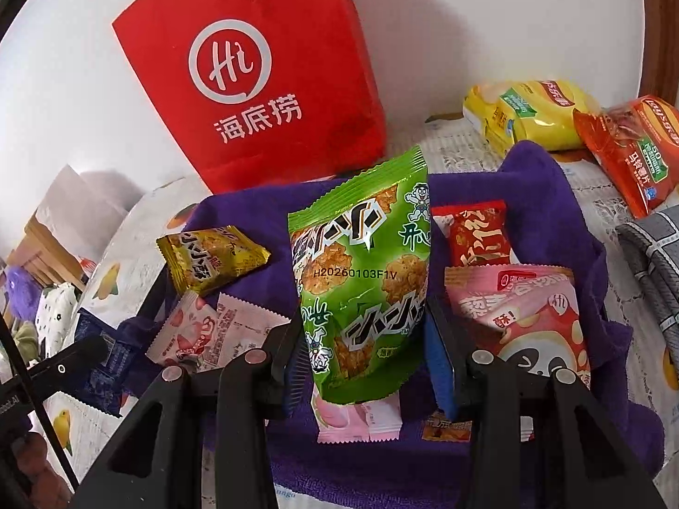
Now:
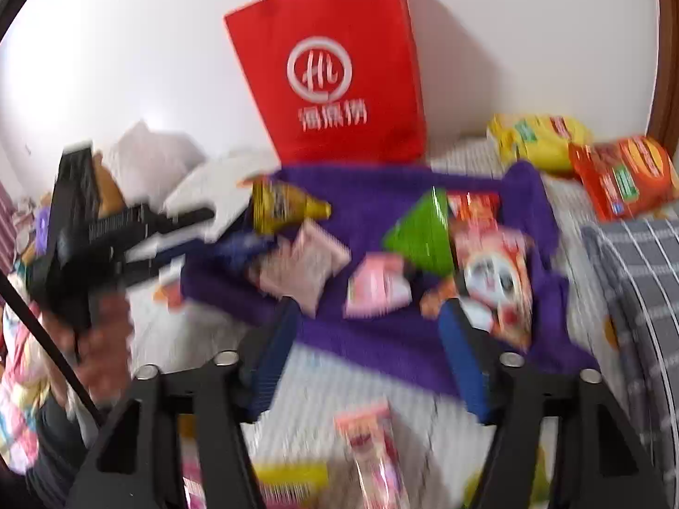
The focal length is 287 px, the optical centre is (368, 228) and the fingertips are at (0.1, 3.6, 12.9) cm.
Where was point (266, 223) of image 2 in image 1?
[190, 287]
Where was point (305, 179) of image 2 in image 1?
[235, 213]
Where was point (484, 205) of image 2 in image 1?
[488, 220]
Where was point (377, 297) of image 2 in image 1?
[352, 421]
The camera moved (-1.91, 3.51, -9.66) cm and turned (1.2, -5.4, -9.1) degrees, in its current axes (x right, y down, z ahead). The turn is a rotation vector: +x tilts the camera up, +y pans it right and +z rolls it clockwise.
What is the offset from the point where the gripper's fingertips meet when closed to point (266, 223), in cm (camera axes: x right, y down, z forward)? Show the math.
In image 1: (190, 287)
Lens distortion: too large to triangulate
Depth ≈ 30.4 cm
Right of the camera ≈ -11.3 cm
Down from the camera ≈ -0.6 cm
Offset = (right, down, depth) − fingertips = (-11.3, -0.6, 30.4) − (0.1, 3.6, 12.9) = (-11.4, -4.2, 17.5) cm
Between the fingers? no
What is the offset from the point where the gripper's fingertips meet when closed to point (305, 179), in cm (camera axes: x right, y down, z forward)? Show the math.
In image 1: (235, 213)
Lens distortion: too large to triangulate
Depth ≈ 36.5 cm
Right of the camera ≈ -8.2 cm
Down from the camera ≈ -6.4 cm
Offset = (right, down, depth) − fingertips = (-8.2, -6.4, 36.5) − (0.1, 3.6, 12.9) = (-8.3, -10.0, 23.6) cm
Between the fingers? no
